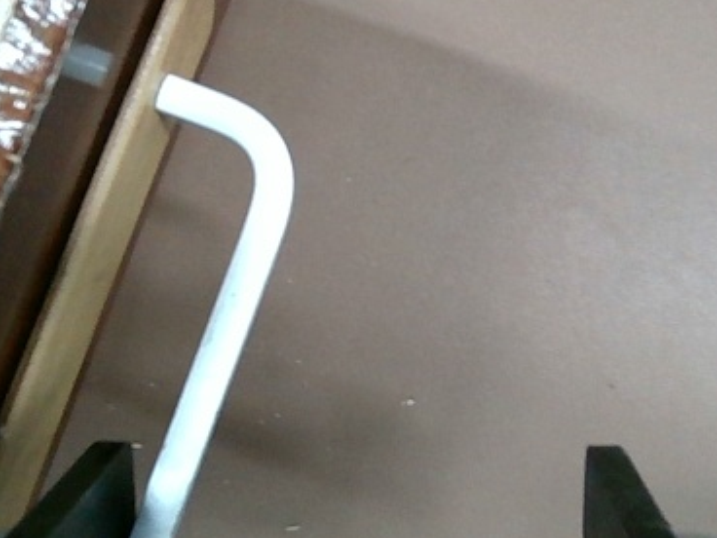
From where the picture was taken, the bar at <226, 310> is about 5.5 inches away.
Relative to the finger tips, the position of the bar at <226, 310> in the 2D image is higher.
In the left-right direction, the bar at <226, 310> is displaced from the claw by 0.9 inches left.
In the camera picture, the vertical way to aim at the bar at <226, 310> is up.
